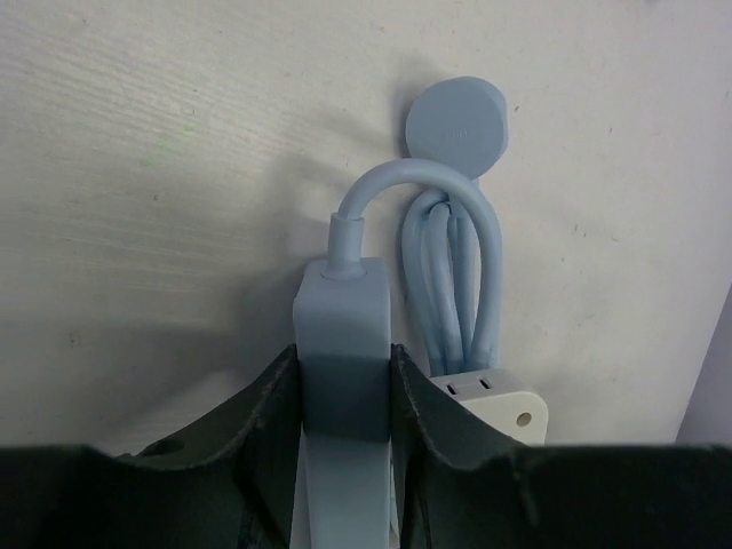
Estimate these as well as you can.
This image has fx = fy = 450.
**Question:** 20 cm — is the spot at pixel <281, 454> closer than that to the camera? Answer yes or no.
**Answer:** Yes.

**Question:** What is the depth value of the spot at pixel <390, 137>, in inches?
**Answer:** 6.6 in.

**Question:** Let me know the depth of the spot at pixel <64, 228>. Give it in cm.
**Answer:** 11.1 cm.

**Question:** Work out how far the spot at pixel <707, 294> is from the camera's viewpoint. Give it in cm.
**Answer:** 51.8 cm.

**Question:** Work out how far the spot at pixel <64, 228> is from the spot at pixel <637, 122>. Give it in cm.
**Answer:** 32.6 cm.

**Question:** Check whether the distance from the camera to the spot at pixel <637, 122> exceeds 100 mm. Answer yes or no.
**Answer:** Yes.

